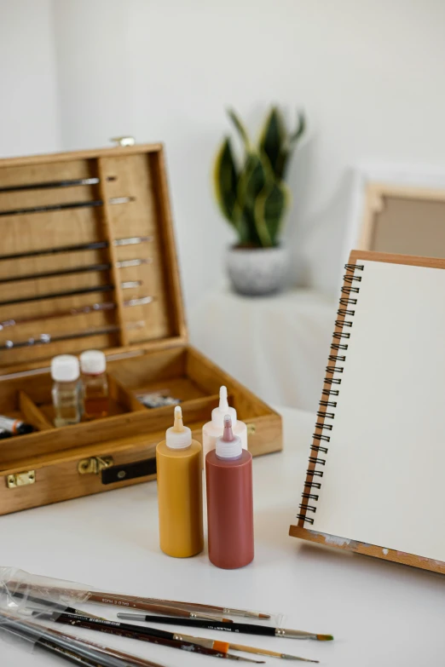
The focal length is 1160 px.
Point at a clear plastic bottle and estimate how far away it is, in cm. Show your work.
Location: (66, 390)
Edges: (65, 354), (68, 425)
Apparent size = √((68 − 65)² + (425 − 354)²) = 71 px
Physical size ≈ 9.3 cm
Distance from the camera = focal length × physical size / apparent size = 1160 × 9.3 / 71 = 151.9 cm
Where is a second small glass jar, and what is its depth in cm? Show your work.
Location: (95, 384)
Edges: (92, 350), (96, 418)
Apparent size = √((96 − 92)² + (418 − 350)²) = 68 px
Physical size ≈ 9.1 cm
Distance from the camera = focal length × physical size / apparent size = 1160 × 9.1 / 68 = 155.2 cm
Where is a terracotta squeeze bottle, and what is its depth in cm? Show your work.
Location: (229, 502)
Edges: (228, 415), (231, 568)
Apparent size = √((231 − 228)² + (568 − 415)²) = 153 px
Physical size ≈ 15.7 cm
Distance from the camera = focal length × physical size / apparent size = 1160 × 15.7 / 153 = 119.0 cm
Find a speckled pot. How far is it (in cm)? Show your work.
Location: (257, 270)
Edges: (227, 269), (286, 270)
Apparent size = √((286 − 227)² + (270 − 269)²) = 59 px
Physical size ≈ 12.3 cm
Distance from the camera = focal length × physical size / apparent size = 1160 × 12.3 / 59 = 241.8 cm
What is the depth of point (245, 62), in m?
2.451
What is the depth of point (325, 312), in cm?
232.8
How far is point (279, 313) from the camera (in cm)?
235.5
